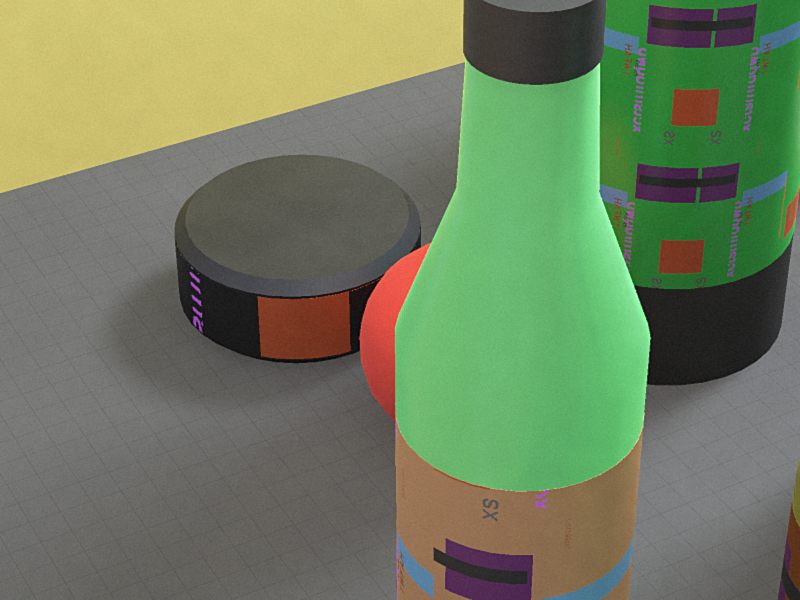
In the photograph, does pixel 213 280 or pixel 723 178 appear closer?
pixel 723 178

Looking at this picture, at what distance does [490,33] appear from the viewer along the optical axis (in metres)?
0.424

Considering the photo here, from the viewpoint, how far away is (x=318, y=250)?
0.692m

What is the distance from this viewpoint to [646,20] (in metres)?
0.610

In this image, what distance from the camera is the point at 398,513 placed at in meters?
0.510

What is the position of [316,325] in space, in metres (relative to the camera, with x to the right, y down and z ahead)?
(-0.028, 0.008, 0.685)

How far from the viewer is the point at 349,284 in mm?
681

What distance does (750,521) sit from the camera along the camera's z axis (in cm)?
63.5

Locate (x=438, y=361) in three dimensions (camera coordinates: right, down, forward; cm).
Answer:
(0.9, 1.4, 46.5)

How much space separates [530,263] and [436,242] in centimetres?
2.7

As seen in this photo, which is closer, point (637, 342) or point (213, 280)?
point (637, 342)

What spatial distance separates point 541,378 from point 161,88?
2.153 feet

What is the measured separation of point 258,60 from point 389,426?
469 millimetres

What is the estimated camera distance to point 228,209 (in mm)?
712

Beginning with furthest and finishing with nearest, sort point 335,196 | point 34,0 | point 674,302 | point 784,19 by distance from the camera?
1. point 34,0
2. point 335,196
3. point 674,302
4. point 784,19

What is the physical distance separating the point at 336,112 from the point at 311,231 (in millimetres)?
140

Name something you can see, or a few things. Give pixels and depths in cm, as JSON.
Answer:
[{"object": "can", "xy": [290, 254], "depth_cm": 69.0}]

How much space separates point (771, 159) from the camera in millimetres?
647
